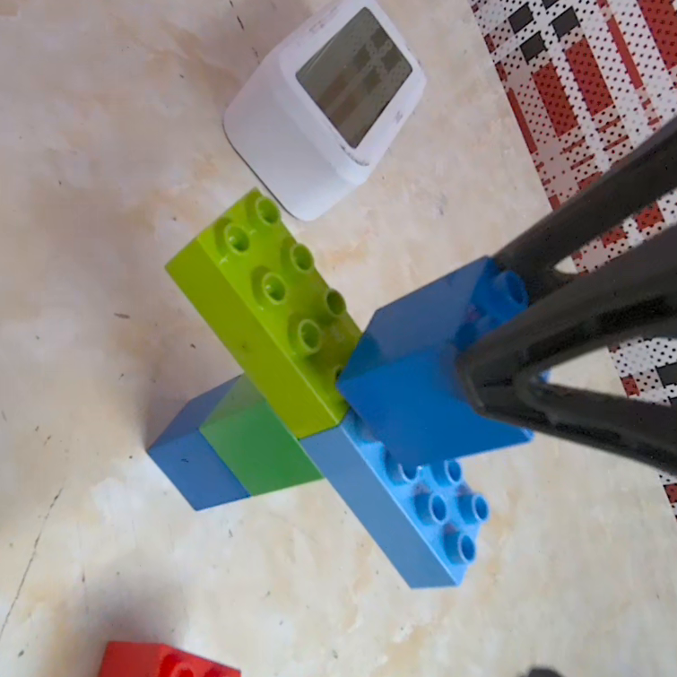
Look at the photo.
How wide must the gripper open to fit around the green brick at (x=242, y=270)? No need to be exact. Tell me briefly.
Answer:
I'd put it at 34 millimetres.
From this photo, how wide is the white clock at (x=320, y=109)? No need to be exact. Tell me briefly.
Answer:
73 millimetres wide.
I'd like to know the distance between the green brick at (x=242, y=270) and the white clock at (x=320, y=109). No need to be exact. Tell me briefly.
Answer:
Roughly 169 millimetres in a straight line.
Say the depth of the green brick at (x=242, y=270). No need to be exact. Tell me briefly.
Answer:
The green brick at (x=242, y=270) sits about 165 millimetres away.
